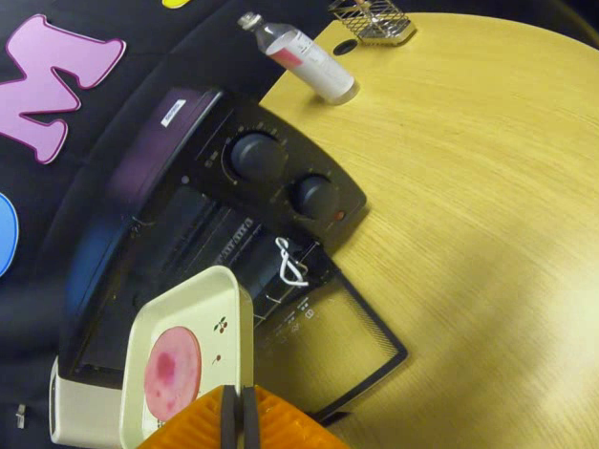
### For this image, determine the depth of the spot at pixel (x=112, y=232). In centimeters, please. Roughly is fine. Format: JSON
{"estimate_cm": 20}

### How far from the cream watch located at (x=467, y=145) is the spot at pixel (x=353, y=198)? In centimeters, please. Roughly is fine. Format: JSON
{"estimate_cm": null}

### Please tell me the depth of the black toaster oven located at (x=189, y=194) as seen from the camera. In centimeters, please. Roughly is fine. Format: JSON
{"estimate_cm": 20}

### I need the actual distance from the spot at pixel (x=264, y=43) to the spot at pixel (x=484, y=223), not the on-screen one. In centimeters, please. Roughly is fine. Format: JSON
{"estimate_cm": 34}

